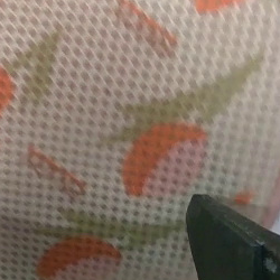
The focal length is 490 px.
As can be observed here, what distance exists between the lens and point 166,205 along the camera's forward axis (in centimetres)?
15.3

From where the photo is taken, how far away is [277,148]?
146mm

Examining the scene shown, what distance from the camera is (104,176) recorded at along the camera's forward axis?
14.9 centimetres

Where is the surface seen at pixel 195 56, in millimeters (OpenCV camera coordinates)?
(15, -24, 142)

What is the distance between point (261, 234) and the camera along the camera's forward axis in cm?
11.1

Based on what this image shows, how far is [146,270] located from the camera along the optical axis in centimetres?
16.1

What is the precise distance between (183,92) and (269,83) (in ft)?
0.08

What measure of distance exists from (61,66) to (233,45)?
1.92 inches

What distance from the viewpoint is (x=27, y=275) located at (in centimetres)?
16.1

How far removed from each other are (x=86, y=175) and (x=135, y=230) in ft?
0.08

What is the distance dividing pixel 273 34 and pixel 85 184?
0.07 metres

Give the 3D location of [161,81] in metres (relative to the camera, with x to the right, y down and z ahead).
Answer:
(0.006, -0.017, 0.143)

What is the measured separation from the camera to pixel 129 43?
0.465 ft

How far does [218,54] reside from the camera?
141mm

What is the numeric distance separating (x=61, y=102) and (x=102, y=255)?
0.05 metres

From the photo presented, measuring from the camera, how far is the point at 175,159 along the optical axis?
5.85 inches

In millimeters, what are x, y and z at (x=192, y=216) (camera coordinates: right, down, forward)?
(15, 23, 147)

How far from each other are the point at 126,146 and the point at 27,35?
0.146ft
